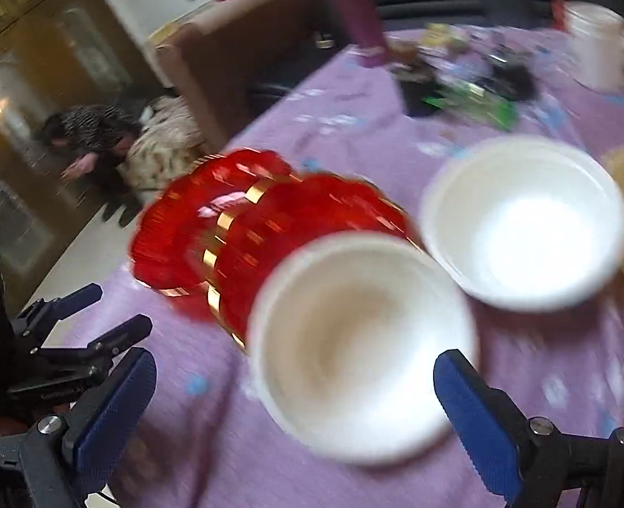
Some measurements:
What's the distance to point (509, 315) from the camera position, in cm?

~22.5 centimeters

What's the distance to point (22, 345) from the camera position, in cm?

~18.6 centimeters

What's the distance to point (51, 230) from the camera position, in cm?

~243.4 centimeters

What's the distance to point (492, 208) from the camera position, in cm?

~27.4 centimeters

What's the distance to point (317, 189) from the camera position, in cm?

~28.3 centimeters

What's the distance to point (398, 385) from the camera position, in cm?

~20.9 centimeters

